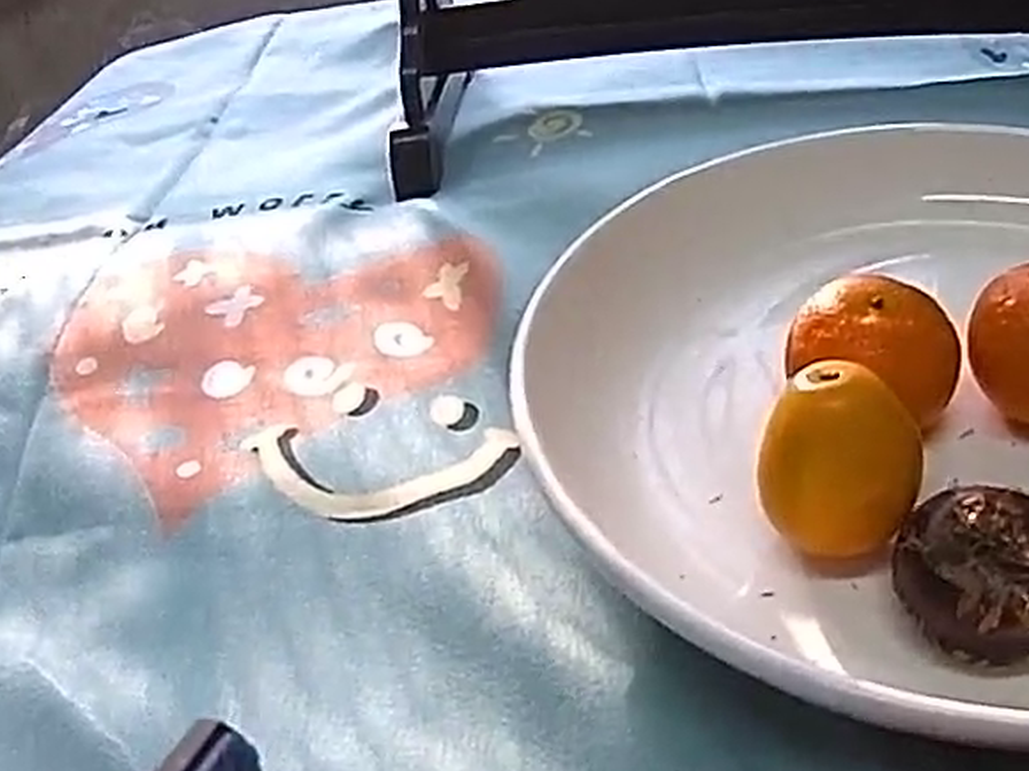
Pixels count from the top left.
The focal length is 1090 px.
Input: Please work out how wide the yellow fruit seen at (838, 465) is. Tell me briefly.
Output: I'd put it at 0.035 meters.
Input: What distance separates the yellow fruit seen at (838, 465) from the white plate seen at (650, 346)? Tell me briefly.
Output: Around 0.095 meters, point to point.
Input: Which of these is closer to the viewer: the white plate or the yellow fruit seen at (838, 465)? Tell me briefly.
Output: The yellow fruit, by the look of it.
